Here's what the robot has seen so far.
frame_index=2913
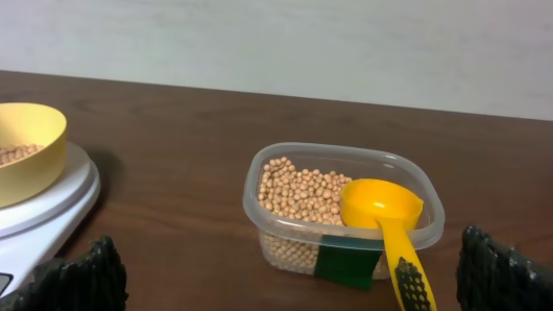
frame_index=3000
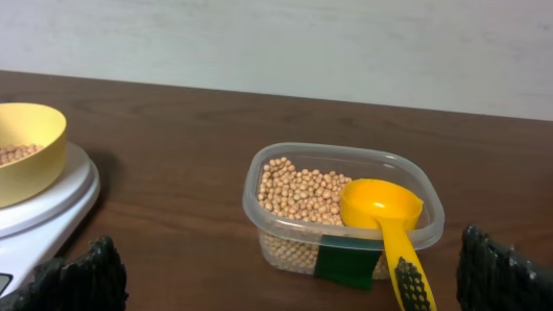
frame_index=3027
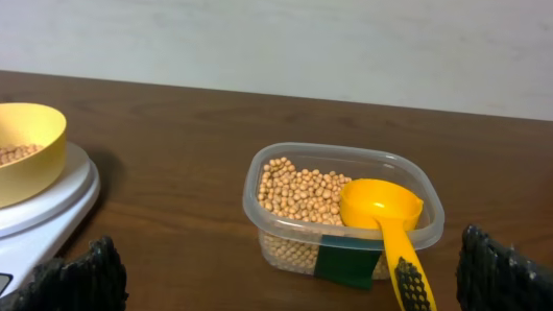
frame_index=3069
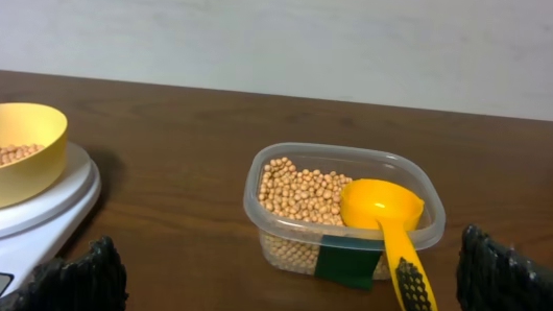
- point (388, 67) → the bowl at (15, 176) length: 549 millimetres.
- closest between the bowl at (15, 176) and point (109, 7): The bowl at (15, 176).
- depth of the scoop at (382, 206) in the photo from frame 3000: 291 millimetres.
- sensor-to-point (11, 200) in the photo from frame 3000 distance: 272 millimetres.
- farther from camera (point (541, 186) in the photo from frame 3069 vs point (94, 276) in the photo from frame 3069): Point (541, 186) in the photo from frame 3069.
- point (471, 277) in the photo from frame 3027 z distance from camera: 90 millimetres.
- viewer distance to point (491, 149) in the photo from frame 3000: 527 millimetres.
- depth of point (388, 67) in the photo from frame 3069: 595 millimetres.
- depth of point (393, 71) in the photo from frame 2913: 599 millimetres.
